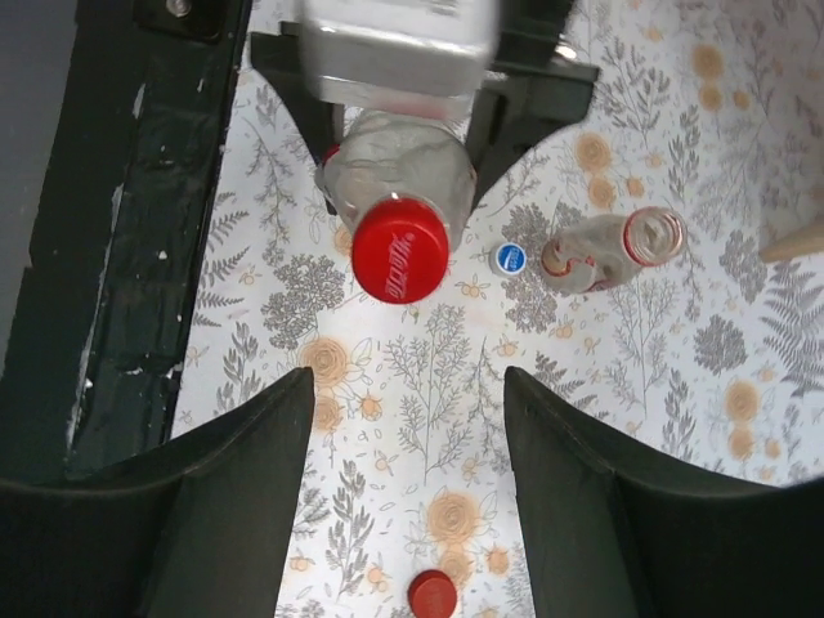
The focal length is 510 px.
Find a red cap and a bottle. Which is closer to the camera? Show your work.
Red cap: pixel (399, 241), depth ≈ 14.6 cm
Bottle: pixel (594, 256), depth ≈ 40.9 cm
Depths: 14.6 < 40.9
Closer to the camera: red cap
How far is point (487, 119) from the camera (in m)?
0.216
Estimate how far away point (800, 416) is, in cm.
51.3
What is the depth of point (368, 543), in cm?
41.3
